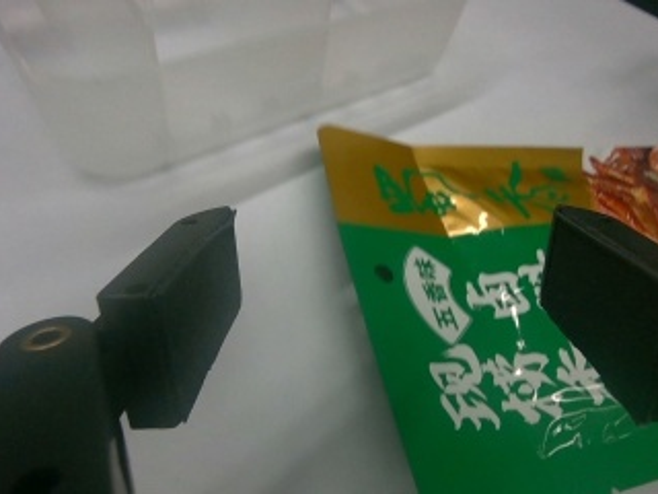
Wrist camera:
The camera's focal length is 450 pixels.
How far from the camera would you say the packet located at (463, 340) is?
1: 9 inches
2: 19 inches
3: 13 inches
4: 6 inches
4
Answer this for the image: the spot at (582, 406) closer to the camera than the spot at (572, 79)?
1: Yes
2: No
1
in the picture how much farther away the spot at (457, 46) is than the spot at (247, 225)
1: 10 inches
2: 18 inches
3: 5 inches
3
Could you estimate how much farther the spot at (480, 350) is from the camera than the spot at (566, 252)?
2 inches
